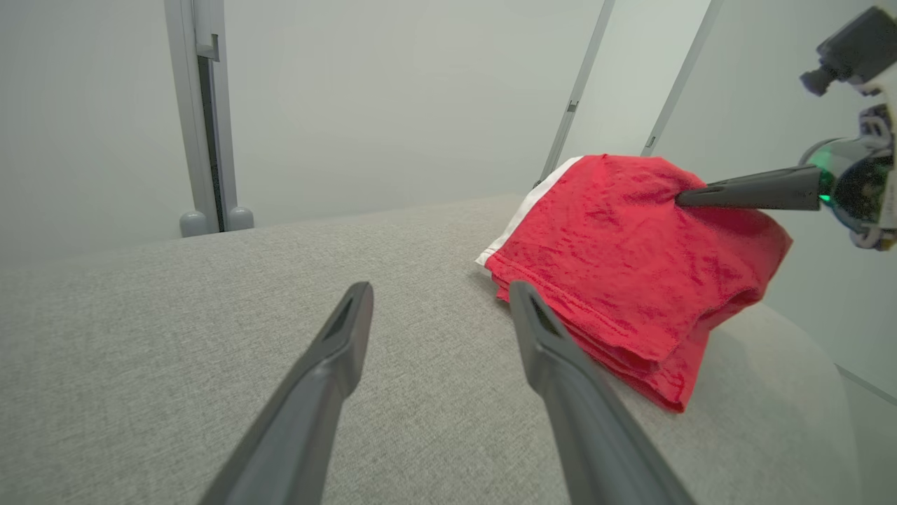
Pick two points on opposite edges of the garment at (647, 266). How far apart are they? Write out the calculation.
Real size ≈ 16.2 cm
Endpoints: (541, 195), (726, 319)
Apparent size = √((726 − 541)² + (319 − 195)²) = 223 px
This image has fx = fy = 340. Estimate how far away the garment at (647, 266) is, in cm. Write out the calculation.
Distance from the camera = focal length × real size ÷ apparent size = 340 × 16.2 ÷ 223 = 24.7 cm
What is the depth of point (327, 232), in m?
0.350
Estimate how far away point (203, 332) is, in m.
0.197
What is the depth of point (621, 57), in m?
1.038
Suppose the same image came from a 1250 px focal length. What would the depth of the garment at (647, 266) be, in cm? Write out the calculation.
Distance from the camera = focal length × real size ÷ apparent size = 1250 × 16.2 ÷ 223 = 90.8 cm
